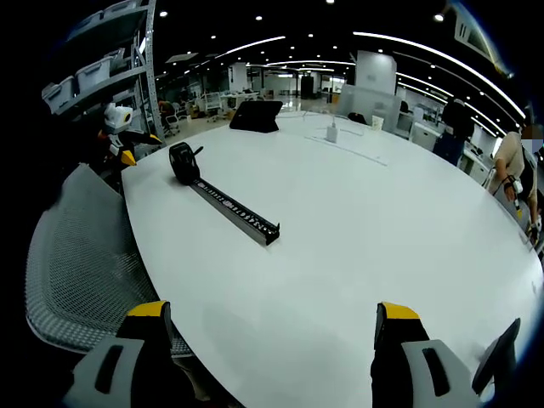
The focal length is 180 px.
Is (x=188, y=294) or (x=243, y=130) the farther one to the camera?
(x=243, y=130)

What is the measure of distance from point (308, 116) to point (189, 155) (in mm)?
762

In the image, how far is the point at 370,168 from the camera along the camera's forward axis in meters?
0.40

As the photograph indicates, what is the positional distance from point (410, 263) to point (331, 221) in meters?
0.14

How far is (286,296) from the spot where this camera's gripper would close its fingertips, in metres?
0.06

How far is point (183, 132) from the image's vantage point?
10.624ft

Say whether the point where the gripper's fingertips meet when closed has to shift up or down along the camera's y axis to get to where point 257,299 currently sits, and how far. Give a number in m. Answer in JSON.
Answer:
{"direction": "down", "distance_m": 0.029}

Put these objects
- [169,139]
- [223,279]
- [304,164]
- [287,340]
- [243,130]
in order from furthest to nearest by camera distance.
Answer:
[169,139] → [243,130] → [304,164] → [223,279] → [287,340]

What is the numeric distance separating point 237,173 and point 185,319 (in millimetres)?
297

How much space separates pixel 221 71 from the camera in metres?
4.41

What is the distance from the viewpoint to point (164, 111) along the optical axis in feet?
11.27

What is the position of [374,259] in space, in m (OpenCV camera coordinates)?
(0.136, 0.060, 0.210)

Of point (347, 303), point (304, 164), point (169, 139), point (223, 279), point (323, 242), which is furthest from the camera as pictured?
point (169, 139)

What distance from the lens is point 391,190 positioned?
0.33 meters

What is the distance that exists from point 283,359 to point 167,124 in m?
4.93

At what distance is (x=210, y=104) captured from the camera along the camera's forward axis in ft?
12.40

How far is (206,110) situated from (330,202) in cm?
481.8

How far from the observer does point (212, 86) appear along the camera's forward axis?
15.161 feet

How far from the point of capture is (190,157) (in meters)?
0.34

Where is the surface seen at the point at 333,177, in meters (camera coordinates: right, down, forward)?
(0.128, -0.081, 0.362)

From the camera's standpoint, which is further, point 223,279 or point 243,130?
point 243,130

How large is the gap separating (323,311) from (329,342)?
36mm

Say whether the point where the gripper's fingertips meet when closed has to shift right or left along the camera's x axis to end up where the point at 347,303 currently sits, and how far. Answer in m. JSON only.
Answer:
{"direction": "right", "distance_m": 0.078}

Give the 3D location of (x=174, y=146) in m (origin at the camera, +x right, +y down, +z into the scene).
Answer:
(-0.222, -0.154, 0.340)

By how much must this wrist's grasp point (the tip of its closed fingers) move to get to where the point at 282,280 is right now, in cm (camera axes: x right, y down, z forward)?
(0.6, 1.3, 7.1)

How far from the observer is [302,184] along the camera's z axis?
341 millimetres

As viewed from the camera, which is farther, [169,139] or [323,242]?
[169,139]
